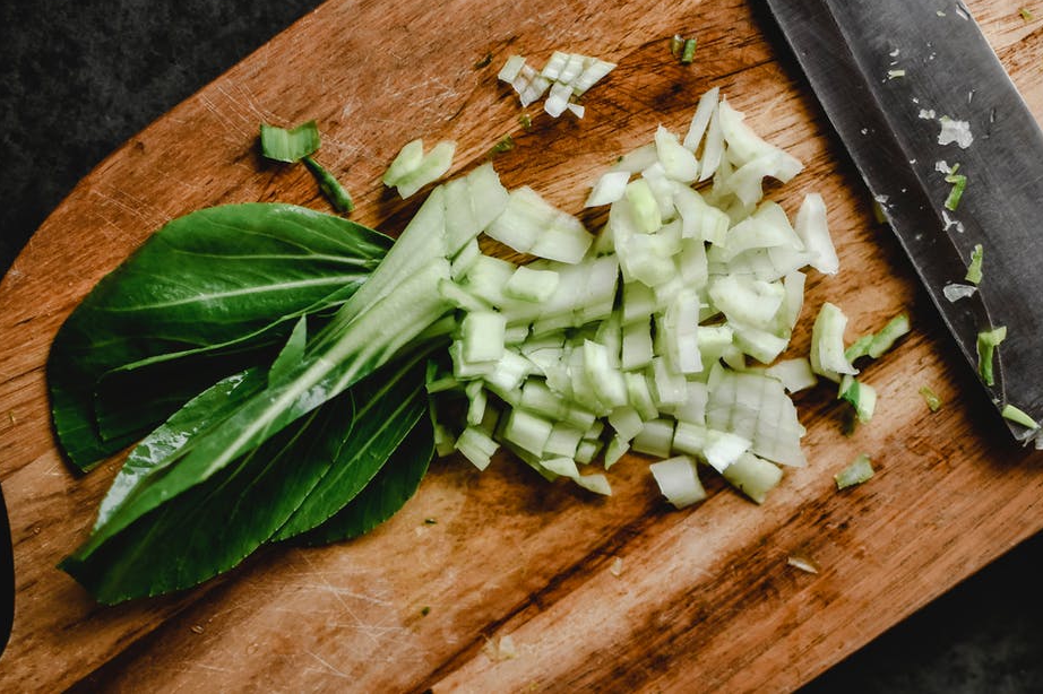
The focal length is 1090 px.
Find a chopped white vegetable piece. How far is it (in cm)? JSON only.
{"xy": [540, 228], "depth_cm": 30.4}
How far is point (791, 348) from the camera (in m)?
0.32
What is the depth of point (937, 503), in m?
0.32
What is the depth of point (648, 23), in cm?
30.9
